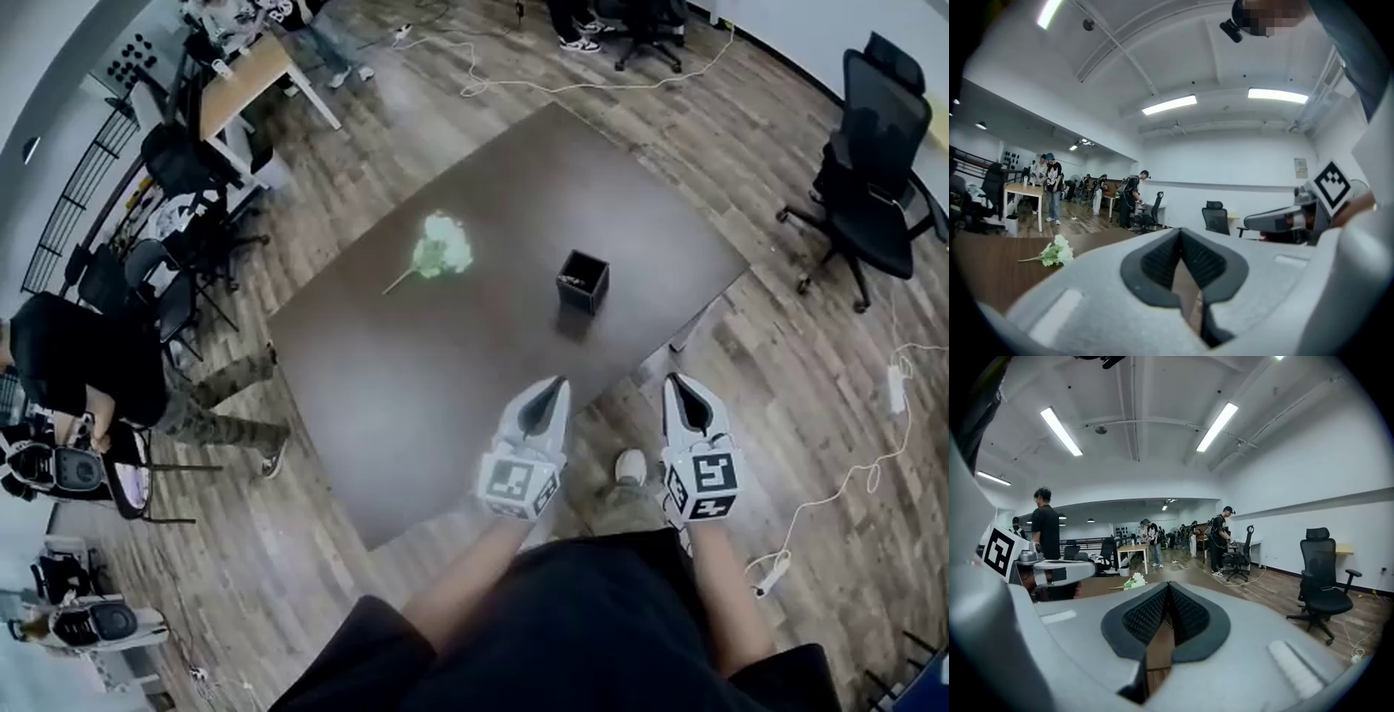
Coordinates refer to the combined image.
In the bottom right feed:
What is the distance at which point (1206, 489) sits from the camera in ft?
10.78

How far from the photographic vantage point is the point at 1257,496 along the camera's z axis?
2.16 metres

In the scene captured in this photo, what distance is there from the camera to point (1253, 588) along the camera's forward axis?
151.4 cm

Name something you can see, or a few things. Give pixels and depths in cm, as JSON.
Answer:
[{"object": "flower", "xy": [1133, 580], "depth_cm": 68.9}]

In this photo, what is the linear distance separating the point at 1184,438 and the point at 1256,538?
3290 mm

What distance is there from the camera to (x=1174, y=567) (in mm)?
3266

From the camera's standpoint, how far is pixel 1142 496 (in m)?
2.88

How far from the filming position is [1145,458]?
9.166 feet

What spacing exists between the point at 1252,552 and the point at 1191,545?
87.35 inches

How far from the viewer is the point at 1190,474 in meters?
3.17

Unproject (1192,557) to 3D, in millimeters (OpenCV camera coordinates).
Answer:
(906, 1033, 4108)

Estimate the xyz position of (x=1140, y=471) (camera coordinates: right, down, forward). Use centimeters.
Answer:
(-86.2, -179.2, 284.8)

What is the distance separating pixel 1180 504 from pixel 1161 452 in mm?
3425

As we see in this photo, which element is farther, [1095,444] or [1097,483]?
[1097,483]

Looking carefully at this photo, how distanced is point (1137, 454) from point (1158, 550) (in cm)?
305.7

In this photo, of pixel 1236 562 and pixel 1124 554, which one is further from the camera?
pixel 1124 554

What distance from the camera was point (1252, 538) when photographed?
2461mm
